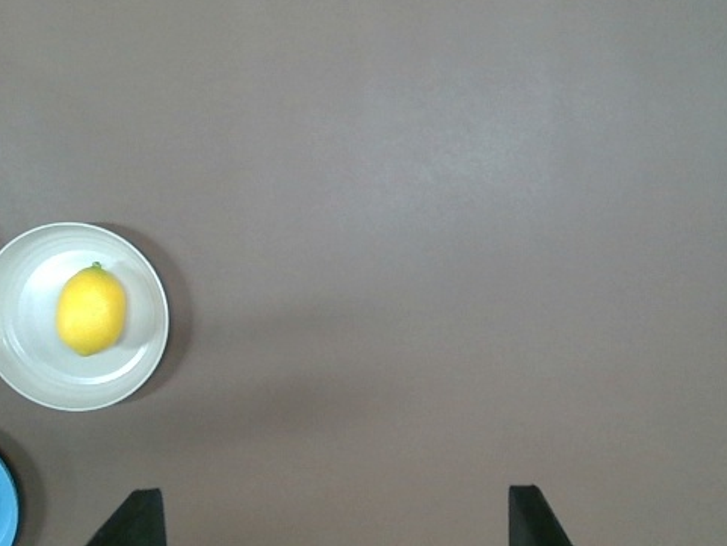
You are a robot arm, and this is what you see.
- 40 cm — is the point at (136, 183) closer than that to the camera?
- No.
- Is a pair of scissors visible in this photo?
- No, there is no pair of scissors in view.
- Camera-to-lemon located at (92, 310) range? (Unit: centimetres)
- 57 cm.
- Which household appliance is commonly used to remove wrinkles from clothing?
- A clothes iron
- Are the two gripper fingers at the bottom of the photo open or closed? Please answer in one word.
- Open
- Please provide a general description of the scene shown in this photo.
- The photo shows a plain greyish-brown surface viewed from above, with a white dish holding a yellow lemon at the left side. Part of a blue object is visible in the lower left corner. Two dark gripper fingers extend into view along the bottom edge, and the rest of the surface is empty.
